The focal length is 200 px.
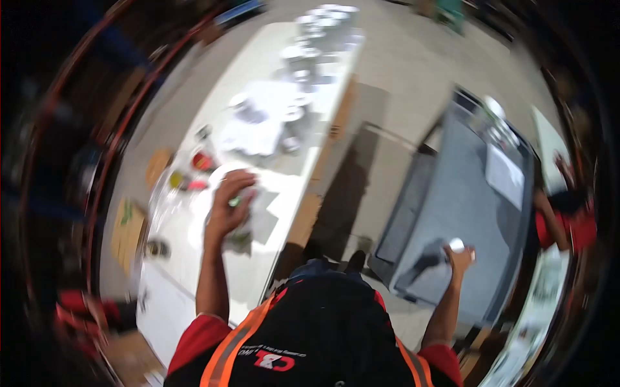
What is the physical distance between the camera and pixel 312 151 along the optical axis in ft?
2.559

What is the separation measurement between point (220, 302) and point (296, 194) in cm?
48.8

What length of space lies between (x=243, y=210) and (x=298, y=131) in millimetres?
462

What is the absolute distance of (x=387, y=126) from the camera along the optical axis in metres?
1.440

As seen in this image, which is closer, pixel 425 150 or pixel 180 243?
pixel 180 243

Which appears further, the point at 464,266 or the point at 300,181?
the point at 300,181

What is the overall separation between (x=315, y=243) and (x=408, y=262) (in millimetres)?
1014

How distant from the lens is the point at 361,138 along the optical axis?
5.088 feet

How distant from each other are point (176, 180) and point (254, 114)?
530 millimetres

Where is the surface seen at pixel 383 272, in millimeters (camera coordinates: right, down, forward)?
(342, 351, 776)

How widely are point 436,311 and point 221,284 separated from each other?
1.831 ft

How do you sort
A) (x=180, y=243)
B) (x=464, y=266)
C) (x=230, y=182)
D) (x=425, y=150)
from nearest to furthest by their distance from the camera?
(x=230, y=182) → (x=464, y=266) → (x=180, y=243) → (x=425, y=150)

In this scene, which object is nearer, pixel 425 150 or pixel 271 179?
pixel 271 179

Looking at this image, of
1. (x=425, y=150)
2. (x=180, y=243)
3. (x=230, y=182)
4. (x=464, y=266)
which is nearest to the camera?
(x=230, y=182)

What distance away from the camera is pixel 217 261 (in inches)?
14.44

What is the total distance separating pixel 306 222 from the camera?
107.5cm

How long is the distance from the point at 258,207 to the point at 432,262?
0.711 meters

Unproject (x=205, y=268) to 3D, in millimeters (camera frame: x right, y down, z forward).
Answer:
(-212, 160, 358)

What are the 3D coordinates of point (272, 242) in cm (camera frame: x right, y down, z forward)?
(-12.5, 18.5, 72.9)

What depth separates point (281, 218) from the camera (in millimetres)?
751

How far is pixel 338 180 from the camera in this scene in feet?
5.081

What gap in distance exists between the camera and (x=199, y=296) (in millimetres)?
348

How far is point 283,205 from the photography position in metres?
0.754
